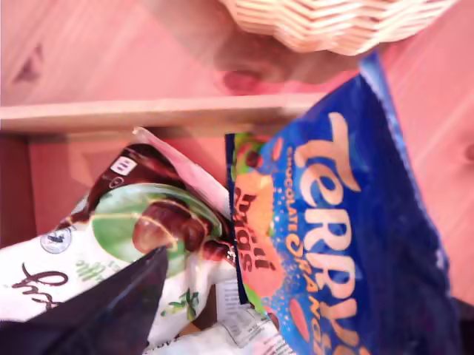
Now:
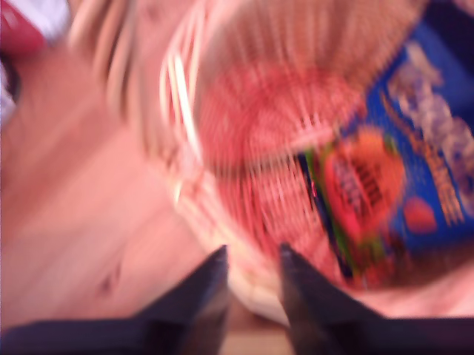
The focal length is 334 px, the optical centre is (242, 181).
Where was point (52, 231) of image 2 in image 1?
out of view
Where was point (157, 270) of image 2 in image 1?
[91, 41]
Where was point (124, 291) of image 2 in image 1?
[53, 73]
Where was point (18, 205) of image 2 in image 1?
out of view
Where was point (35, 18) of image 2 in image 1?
out of view
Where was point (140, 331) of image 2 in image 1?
on the gripper
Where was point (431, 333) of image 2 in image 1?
on the gripper
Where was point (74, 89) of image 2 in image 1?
out of view
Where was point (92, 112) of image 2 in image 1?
out of view
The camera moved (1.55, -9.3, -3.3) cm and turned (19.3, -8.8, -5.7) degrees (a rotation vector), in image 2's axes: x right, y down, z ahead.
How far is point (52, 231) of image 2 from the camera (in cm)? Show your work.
In image 1: out of view, so can't triangulate
Estimated depth ≈ 31.0 cm
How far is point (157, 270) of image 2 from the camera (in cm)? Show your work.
In image 1: (91, 41)
Lens distortion: small
Without the rotation = (91, 41) rotated by (-19.3, 8.8, 5.7) degrees = (166, 155)
Disparity in y = 155 - 270 = -115 px
Pixels from centre = 155 - 181 = -26 px
Depth = (focal length × move down - pixels from centre × move ahead) / disparity = (334 × (-9.3) - (-26) × (-3.3)) / (-115) = (-3106.2 - 85.8) / (-115) = -3192 / (-115) = 27.8 cm
